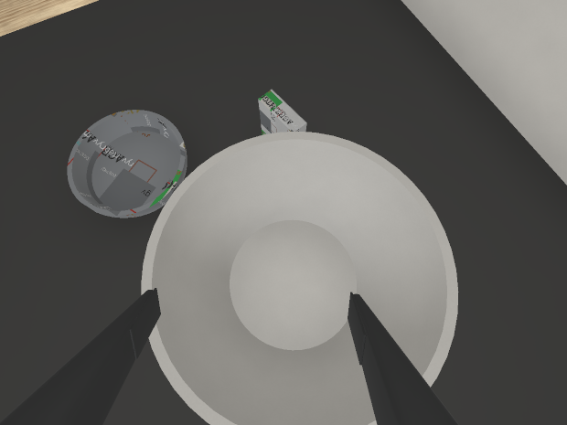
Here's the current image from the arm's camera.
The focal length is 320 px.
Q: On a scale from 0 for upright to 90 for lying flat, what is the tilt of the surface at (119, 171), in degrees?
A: 90
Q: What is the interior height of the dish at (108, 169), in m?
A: 0.016
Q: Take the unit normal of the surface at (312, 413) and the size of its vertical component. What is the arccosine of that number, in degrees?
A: 72
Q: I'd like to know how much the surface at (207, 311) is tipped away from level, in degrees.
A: 64
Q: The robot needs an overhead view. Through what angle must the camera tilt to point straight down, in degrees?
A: 18
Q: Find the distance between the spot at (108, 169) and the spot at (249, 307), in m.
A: 0.144
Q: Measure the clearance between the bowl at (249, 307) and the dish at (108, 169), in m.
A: 0.039
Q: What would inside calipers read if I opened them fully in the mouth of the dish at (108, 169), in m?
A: 0.074
